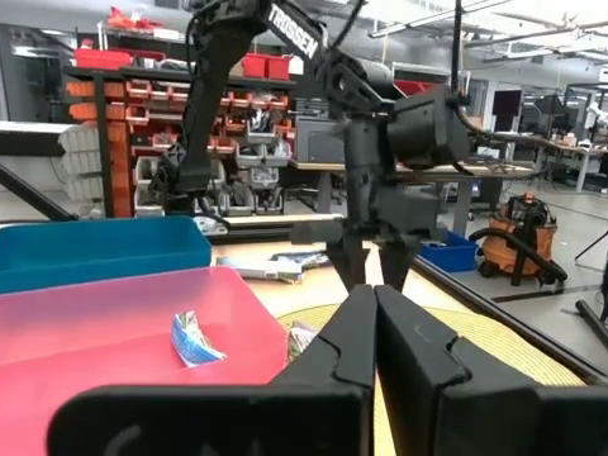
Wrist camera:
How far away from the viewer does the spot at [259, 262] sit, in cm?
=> ~63.6 cm.
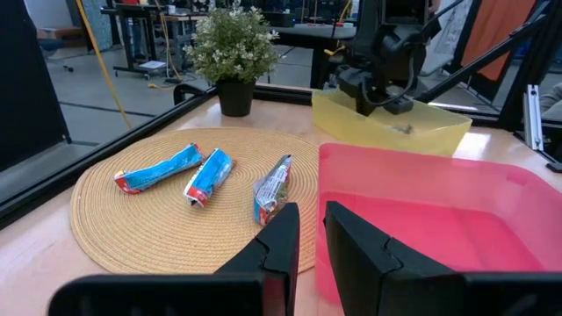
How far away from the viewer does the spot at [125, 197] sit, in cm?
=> ~34.2 cm.
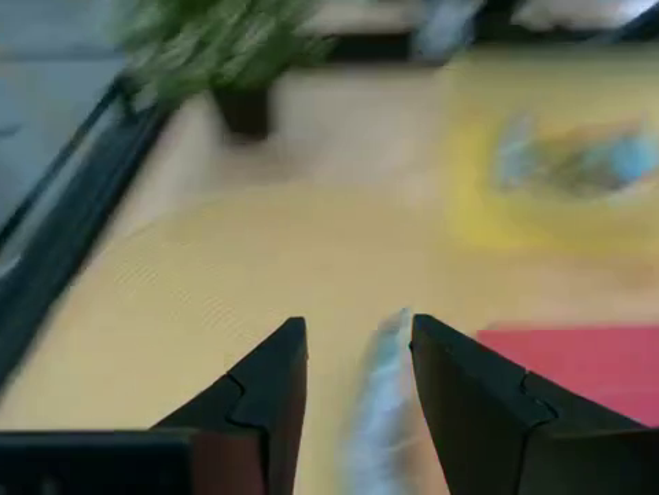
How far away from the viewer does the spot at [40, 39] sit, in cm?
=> ~248.9 cm.
